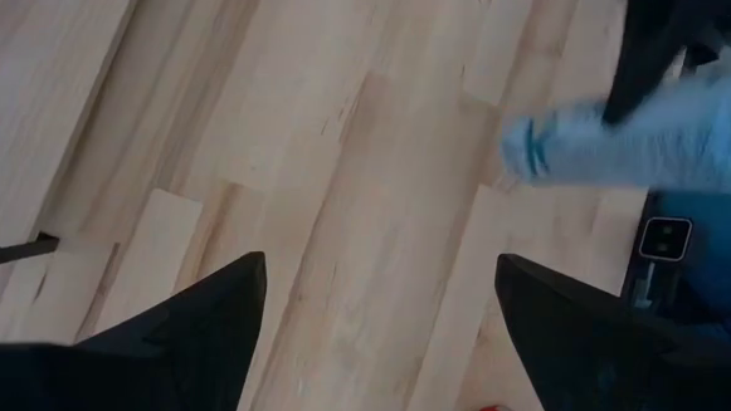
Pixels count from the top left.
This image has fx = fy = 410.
(1) How far from the camera would you say pixel (107, 318) is? I need it in inches.
Solution: 12.4 in.
(2) From the camera's point of view, how much farther is pixel (522, 16) than pixel (301, 82)? I need it in inches.
Solution: Something like 2.3 in.
(3) is the camera less than 10 in away from pixel (459, 292)
Yes or no?
Solution: no
(4) Along the viewing direction, how far away is pixel (132, 118)? I need it in inches.
Solution: Roughly 12.7 in from the viewpoint.
(5) how far is pixel (122, 113) from pixel (522, 16) in real life
I need it in inches.
Solution: Somewhere around 15.2 in.
(6) depth from camera for pixel (122, 113)
I need it in inches.
Solution: Maybe 12.6 in.
